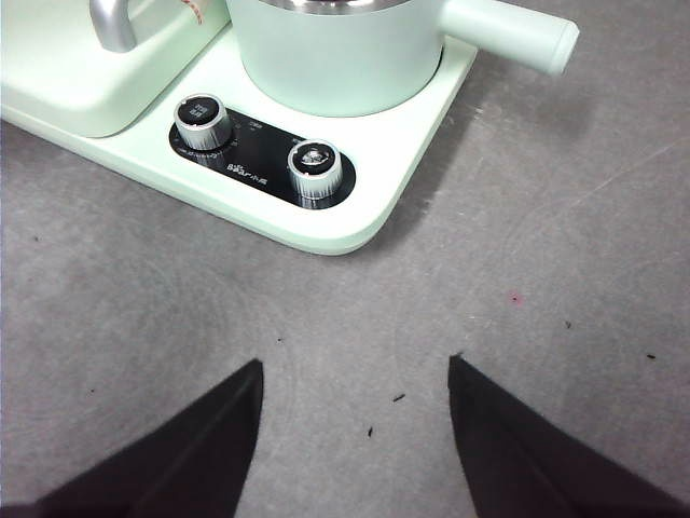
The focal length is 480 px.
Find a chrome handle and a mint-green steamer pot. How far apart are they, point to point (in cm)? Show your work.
Chrome handle: pixel (109, 31), depth: about 31.4 cm
Mint-green steamer pot: pixel (336, 58), depth: about 29.8 cm
Difference in the image plane: about 14.8 cm
Depth difference = 31.4 - 29.8 = 1.6 cm
Distance = sqrt(difference in the image plane^2 + depth difference^2) = sqrt(14.8^2 + 1.6^2) = 14.9 cm
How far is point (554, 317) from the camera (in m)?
0.327
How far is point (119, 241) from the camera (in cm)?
35.9
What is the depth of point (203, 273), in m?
0.345
